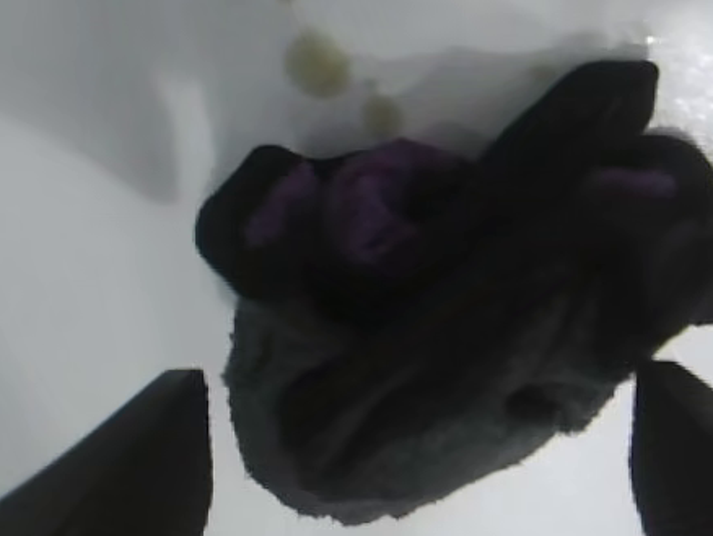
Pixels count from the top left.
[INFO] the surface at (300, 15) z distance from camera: 14.3cm
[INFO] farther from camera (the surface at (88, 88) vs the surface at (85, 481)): The surface at (88, 88)
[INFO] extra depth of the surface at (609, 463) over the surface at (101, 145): 3.5cm
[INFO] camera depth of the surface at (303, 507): 14.7cm
